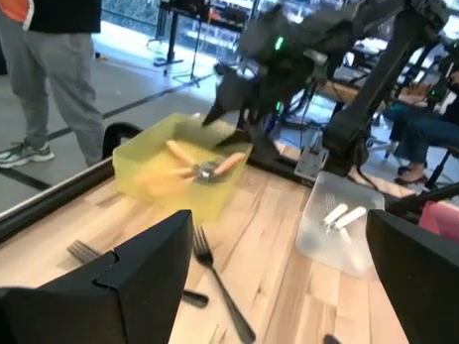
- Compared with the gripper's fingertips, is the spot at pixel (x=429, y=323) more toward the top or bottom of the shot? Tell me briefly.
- The spot at pixel (x=429, y=323) is closer to the bottom edge than the gripper's fingertips.
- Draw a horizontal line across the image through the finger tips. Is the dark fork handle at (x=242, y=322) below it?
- Yes.
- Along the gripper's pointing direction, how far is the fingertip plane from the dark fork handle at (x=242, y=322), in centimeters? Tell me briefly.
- Approx. 18.6 cm.
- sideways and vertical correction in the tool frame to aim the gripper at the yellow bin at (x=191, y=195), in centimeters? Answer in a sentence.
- Aligning the claw with the yellow bin at (x=191, y=195) in the gripper frame takes 10.1 cm to the left and 14.9 cm down.
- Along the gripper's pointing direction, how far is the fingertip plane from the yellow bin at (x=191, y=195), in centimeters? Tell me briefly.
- Approx. 34.7 cm.
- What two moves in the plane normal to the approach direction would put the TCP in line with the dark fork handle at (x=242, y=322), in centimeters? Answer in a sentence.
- I'd say 2.1 cm to the left and 23.4 cm down.
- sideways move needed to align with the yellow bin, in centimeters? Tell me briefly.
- From here, 10.1 cm to the left.
